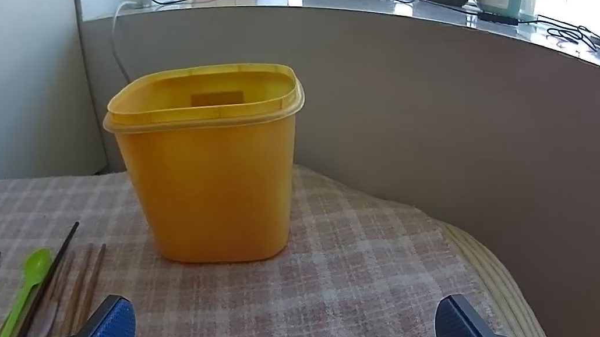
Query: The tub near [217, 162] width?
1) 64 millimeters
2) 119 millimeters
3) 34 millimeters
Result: 2
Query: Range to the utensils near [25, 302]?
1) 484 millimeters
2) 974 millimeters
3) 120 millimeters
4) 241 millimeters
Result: 4
